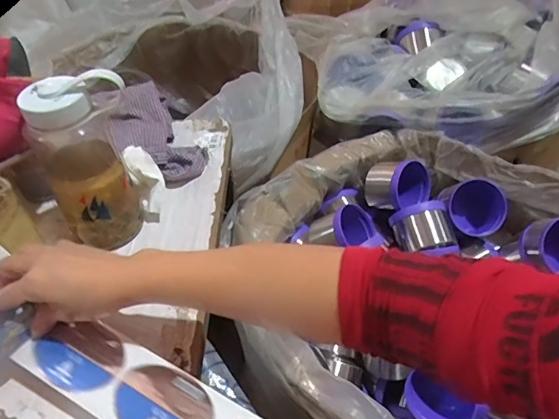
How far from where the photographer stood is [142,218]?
61.3cm

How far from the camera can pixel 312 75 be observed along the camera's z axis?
109.2 centimetres

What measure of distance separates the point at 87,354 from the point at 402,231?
58.3 cm

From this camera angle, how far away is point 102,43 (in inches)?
46.19

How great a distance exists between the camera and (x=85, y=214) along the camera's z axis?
20.94 inches

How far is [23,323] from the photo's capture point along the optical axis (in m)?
0.443

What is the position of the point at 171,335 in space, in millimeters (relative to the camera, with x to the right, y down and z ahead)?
(-115, 135, 500)

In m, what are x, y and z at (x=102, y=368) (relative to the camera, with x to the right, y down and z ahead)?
(-0.165, 0.148, 0.433)

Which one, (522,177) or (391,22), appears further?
(391,22)

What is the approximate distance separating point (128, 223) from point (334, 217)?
14.77 inches

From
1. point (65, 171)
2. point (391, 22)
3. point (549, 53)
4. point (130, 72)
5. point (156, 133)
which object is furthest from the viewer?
point (130, 72)

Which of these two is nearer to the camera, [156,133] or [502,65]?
[156,133]

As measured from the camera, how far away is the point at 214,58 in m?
1.275

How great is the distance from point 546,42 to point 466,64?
6.36 inches

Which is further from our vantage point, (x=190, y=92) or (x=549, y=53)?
(x=190, y=92)

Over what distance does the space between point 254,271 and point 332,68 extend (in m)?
0.772

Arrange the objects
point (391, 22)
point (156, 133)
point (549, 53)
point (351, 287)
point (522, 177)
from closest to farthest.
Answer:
point (351, 287), point (156, 133), point (522, 177), point (549, 53), point (391, 22)

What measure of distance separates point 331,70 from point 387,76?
0.123m

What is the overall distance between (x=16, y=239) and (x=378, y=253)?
1.336 feet

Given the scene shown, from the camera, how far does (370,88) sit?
39.42 inches

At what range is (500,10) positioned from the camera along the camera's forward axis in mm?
967

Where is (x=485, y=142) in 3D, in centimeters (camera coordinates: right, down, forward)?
(42.1, -13.7, 95.5)

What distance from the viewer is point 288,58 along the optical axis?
1.019 meters
